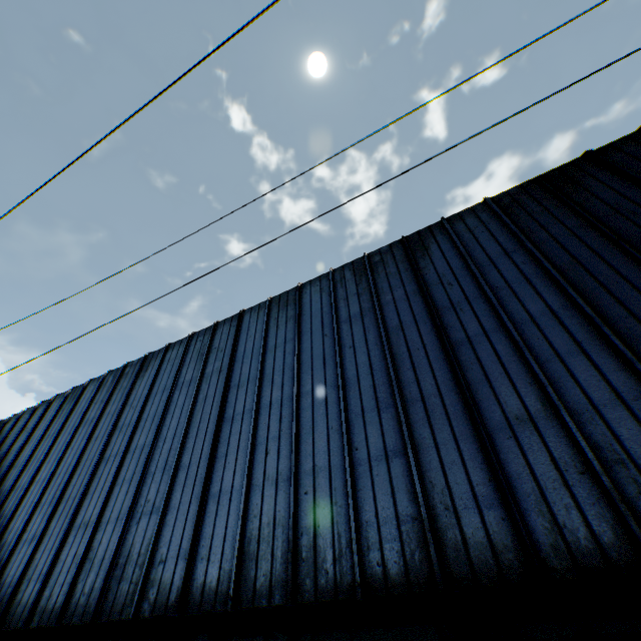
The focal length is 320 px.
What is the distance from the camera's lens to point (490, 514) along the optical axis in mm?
5508

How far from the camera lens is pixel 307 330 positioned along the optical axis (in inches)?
429

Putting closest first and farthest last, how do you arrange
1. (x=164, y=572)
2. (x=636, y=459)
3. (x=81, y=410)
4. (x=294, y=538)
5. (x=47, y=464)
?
(x=636, y=459) < (x=294, y=538) < (x=164, y=572) < (x=47, y=464) < (x=81, y=410)

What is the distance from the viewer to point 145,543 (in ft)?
28.5

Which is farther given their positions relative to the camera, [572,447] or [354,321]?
[354,321]

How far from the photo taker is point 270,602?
6.31 metres

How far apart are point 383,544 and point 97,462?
11.2m

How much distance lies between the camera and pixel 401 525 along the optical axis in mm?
6047

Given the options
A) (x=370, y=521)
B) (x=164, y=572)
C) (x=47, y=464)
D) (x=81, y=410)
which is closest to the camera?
(x=370, y=521)

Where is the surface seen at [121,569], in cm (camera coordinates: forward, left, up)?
(854, 530, -663)

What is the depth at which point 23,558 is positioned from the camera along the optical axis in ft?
35.3

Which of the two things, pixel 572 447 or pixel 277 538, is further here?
pixel 277 538

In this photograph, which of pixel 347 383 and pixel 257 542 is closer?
pixel 257 542

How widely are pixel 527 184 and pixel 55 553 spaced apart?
18.7 meters

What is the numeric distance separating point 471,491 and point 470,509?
11.7 inches

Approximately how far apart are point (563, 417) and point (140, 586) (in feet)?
33.4

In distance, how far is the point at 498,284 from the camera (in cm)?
830

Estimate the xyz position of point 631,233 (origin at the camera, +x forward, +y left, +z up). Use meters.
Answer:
(7.40, -7.18, 2.00)

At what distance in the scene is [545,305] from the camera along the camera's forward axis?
7.34 m

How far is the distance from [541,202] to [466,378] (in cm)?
607

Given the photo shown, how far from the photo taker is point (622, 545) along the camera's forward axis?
4574 mm

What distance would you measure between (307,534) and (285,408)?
325 centimetres

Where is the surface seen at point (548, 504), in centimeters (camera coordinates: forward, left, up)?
(523, -372, -300)
